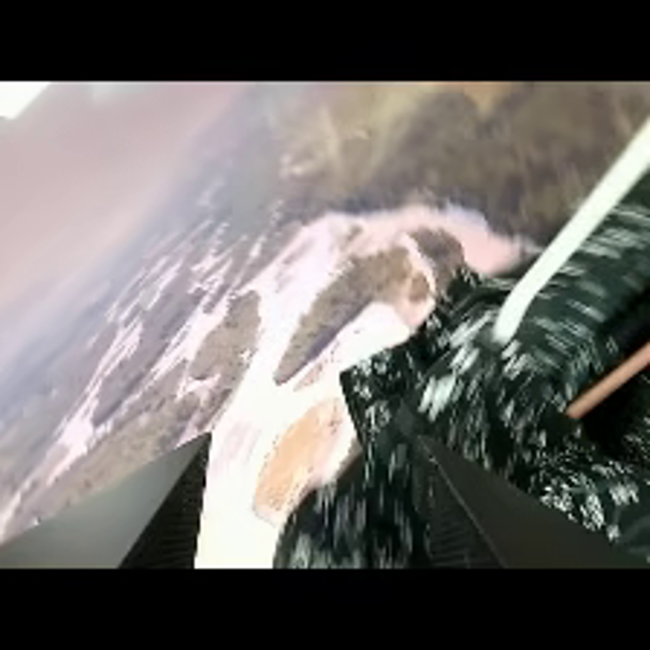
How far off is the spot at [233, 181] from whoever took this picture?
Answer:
23.7 inches, roughly.
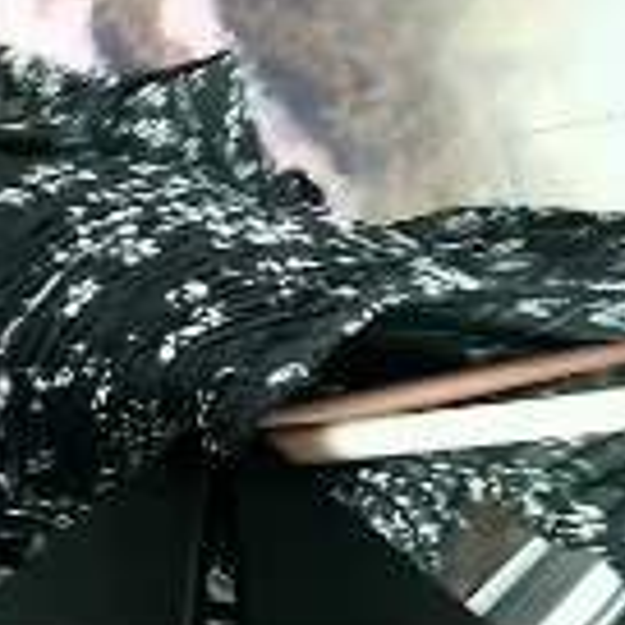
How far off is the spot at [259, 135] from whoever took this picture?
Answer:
18.4 inches, roughly.
